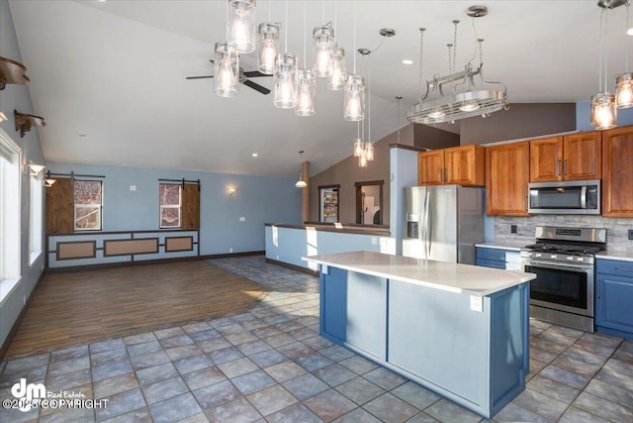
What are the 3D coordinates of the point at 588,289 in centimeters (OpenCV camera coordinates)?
(294, 84, 369)

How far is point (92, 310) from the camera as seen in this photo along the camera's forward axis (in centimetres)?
453

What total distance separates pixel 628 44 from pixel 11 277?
20.6 ft

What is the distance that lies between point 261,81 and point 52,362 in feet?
14.1

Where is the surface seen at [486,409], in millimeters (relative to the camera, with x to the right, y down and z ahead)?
(1091, 1272, 2199)

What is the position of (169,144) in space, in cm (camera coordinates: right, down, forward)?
(-302, -138, 704)

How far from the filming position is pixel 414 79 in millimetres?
4438

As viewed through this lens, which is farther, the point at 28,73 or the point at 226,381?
the point at 28,73

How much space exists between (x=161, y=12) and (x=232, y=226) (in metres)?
6.66

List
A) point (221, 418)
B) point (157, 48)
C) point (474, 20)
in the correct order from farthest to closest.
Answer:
1. point (157, 48)
2. point (474, 20)
3. point (221, 418)

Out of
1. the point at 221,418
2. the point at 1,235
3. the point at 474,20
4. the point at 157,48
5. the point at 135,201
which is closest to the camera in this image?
the point at 221,418

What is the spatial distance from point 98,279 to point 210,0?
18.6 feet

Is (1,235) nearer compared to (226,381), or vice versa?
(226,381)

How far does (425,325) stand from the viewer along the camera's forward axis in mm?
2555

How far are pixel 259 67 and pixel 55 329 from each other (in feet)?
12.7

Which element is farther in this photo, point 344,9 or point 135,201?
point 135,201

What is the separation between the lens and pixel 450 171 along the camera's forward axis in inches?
199

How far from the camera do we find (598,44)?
273 centimetres

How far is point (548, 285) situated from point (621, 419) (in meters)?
2.04

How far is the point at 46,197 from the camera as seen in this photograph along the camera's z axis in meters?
7.02

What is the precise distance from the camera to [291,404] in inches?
92.7

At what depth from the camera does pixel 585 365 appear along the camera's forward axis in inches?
116

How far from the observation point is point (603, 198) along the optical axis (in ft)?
12.6
